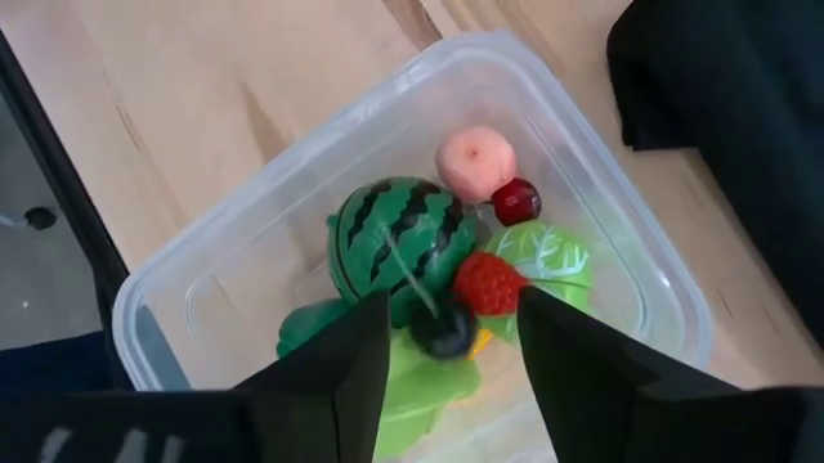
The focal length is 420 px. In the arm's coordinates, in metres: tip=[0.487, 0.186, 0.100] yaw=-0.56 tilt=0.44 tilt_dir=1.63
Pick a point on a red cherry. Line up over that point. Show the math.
Red cherry: at (516, 199)
Where the gripper would land: (479, 284)
Gap right in the image ≈ 0.012 m
Gap up in the image ≈ 0.032 m
Image right, in the arm's axes = (cos(yaw), sin(yaw)) = (cos(-0.56), sin(-0.56)) = (0.847, -0.531)
Image up, in the arm's axes = (-sin(yaw), cos(yaw)) = (0.531, 0.847)
Move = gap right × image right + gap up × image up = 0.012 × (0.847, -0.531) + 0.032 × (0.531, 0.847) = (0.027, 0.021) m
Target = tip + move = (0.487, 0.186) + (0.027, 0.021) = (0.514, 0.207) m
Length of the move = √(0.027² + 0.021²) = 0.034 m
Already lined up (within 0.02 m)? 0.034 ≥ 0.02, so no
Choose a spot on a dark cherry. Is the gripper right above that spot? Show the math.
Dark cherry: at (444, 329)
Where the gripper would land: (479, 284)
Gap right in the image ≈ -0.011 m
Gap up in the image ≈ -0.015 m
Image right, in the arm's axes = (cos(yaw), sin(yaw)) = (cos(-0.56), sin(-0.56)) = (0.847, -0.531)
Image up, in the arm's axes = (-sin(yaw), cos(yaw)) = (0.531, 0.847)
Move = gap right × image right + gap up × image up = -0.011 × (0.847, -0.531) + (-0.015) × (0.531, 0.847) = (-0.017, -0.007) m
Target = tip + move = (0.487, 0.186) + (-0.017, -0.007) = (0.470, 0.179) m
Length of the move = √((-0.017)² + (-0.007)²) = 0.018 m
Lined up (within 0.02 m)? 0.018 < 0.02, so yes
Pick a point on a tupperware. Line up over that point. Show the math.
Tupperware: at (207, 301)
Where the gripper would land: (479, 284)
Gap right in the image ≈ -0.152 m
Gap up in the image ≈ -0.021 m
Image right, in the arm's axes = (cos(yaw), sin(yaw)) = (cos(-0.56), sin(-0.56)) = (0.847, -0.531)
Image up, in the arm's axes = (-sin(yaw), cos(yaw)) = (0.531, 0.847)
Move = gap right × image right + gap up × image up = -0.152 × (0.847, -0.531) + (-0.021) × (0.531, 0.847) = (-0.140, 0.063) m
Target = tip + move = (0.487, 0.186) + (-0.140, 0.063) = (0.347, 0.249) m
Length of the move = √((-0.140)² + 0.063²) = 0.154 m
Already lined up (within 0.02 m)? 0.154 ≥ 0.02, so no
